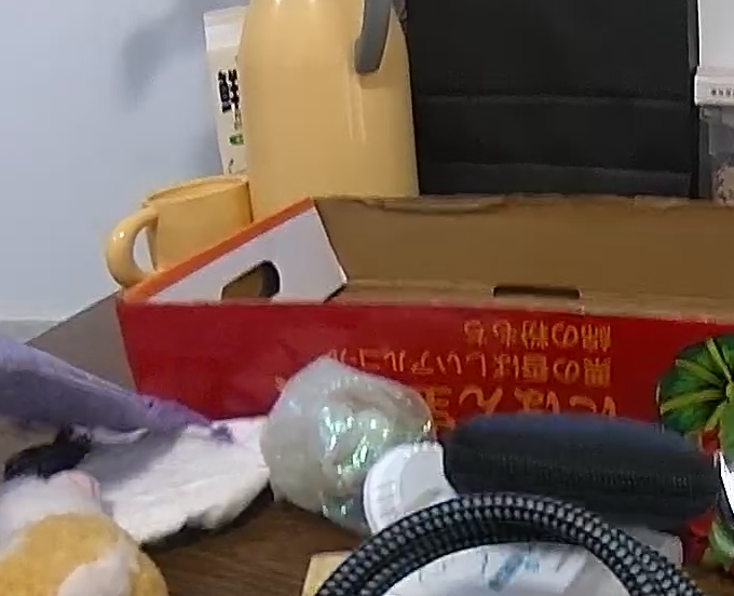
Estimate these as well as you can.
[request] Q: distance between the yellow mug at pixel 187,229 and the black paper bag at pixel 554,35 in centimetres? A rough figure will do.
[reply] 34 centimeters.
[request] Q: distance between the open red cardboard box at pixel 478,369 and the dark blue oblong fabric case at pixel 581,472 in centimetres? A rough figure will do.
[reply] 14 centimeters.
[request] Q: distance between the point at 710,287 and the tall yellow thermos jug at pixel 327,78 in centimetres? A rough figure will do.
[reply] 32 centimeters.
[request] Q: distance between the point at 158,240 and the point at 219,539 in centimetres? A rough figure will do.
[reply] 40 centimeters.
